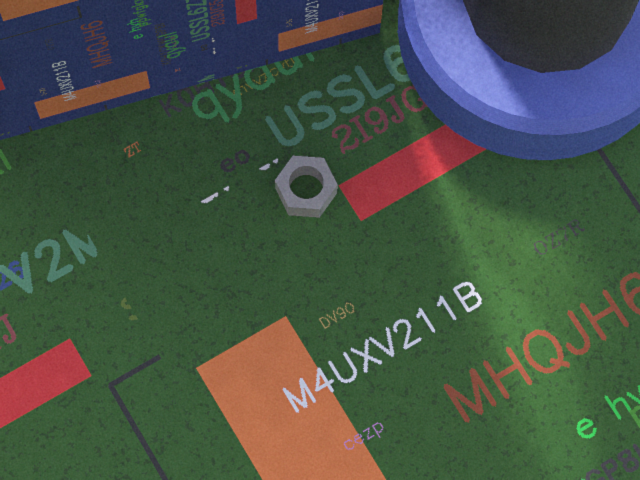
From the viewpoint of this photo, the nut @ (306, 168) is 676 mm away.
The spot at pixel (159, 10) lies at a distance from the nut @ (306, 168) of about 89 mm.
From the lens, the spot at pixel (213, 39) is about 656 mm away.
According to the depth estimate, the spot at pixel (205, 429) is 656 mm from the camera.
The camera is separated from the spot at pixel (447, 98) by 662 mm.
